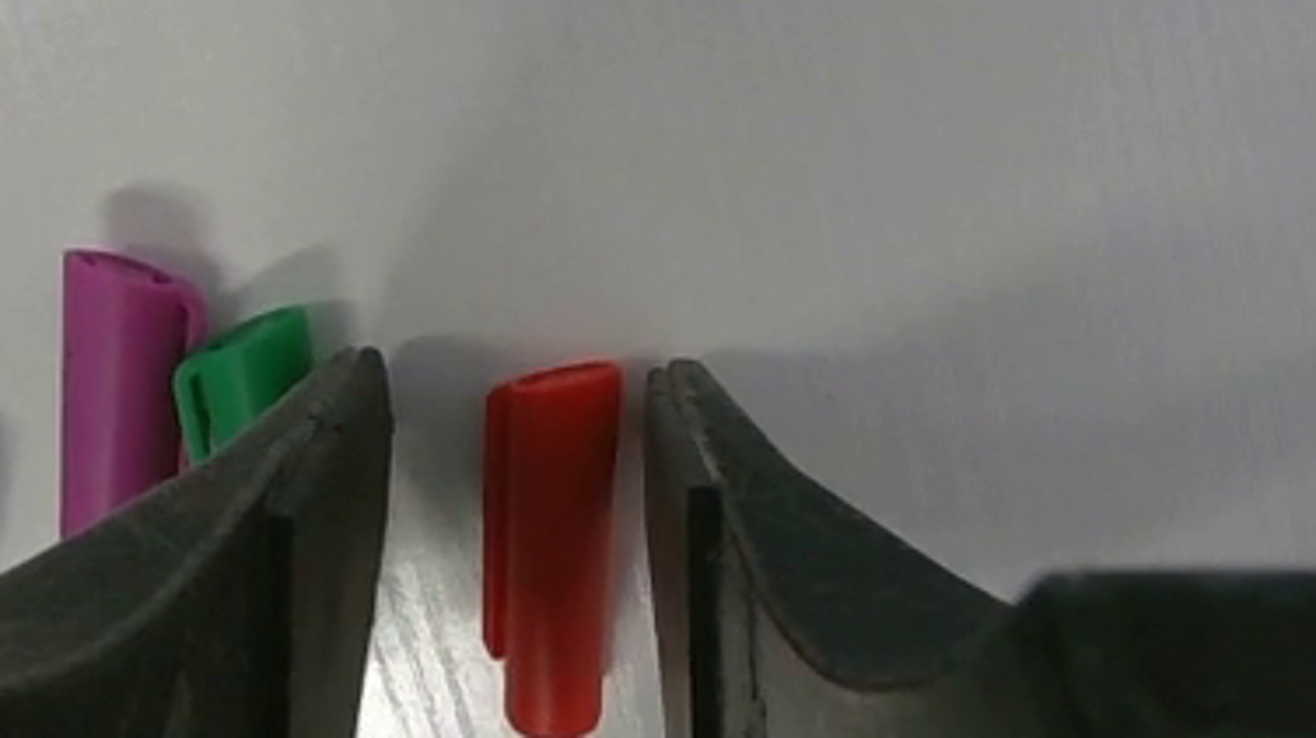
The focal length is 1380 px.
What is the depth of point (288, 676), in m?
0.105
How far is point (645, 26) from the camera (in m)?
0.145
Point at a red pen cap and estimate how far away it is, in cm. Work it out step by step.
Location: (551, 547)
Edges: (483, 545), (609, 554)
Size in the image = √((609 − 483)² + (554 − 545)²) = 126 px
Actual size ≈ 1.4 cm
Distance from the camera = focal length × actual size / size in the image = 1380 × 1.4 / 126 = 15.3 cm
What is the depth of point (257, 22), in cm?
14.7
